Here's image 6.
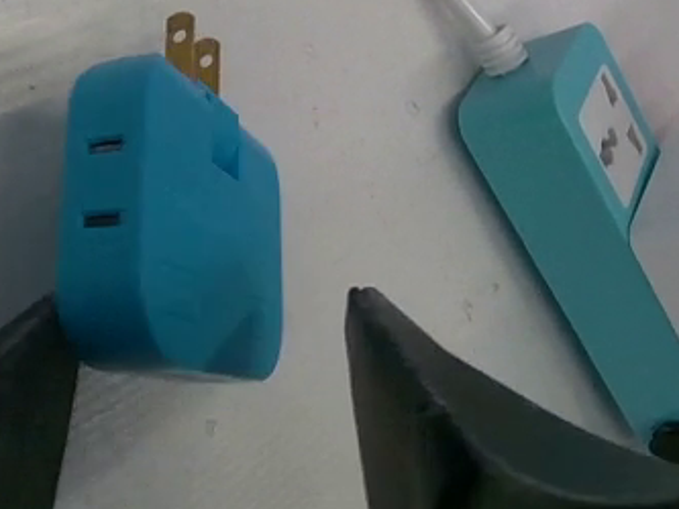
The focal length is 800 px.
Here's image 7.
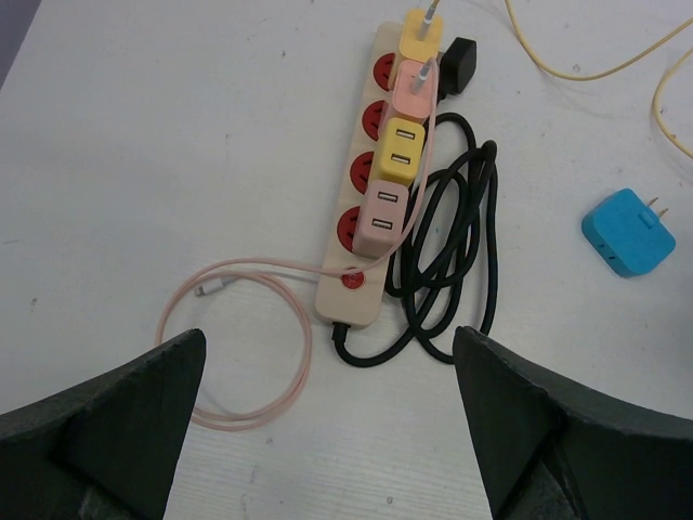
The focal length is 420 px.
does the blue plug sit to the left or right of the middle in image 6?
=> left
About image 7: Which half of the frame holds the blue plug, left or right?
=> right
